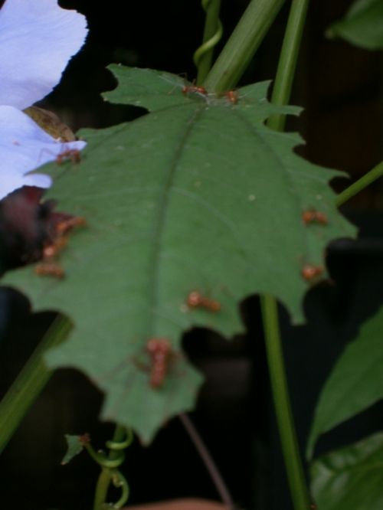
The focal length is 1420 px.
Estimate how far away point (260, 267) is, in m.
0.28
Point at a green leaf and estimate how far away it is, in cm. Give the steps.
Pixel: (179, 234)
Opposite edges: (103, 415), (265, 84)
Size in pixels = √((265 − 103)² + (415 − 84)²) = 369 px
Real size ≈ 7.5 cm
Depth = focal length × real size / size in pixels = 1420 × 7.5 / 369 = 28.9 cm
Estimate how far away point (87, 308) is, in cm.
26.1
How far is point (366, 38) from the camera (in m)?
0.28
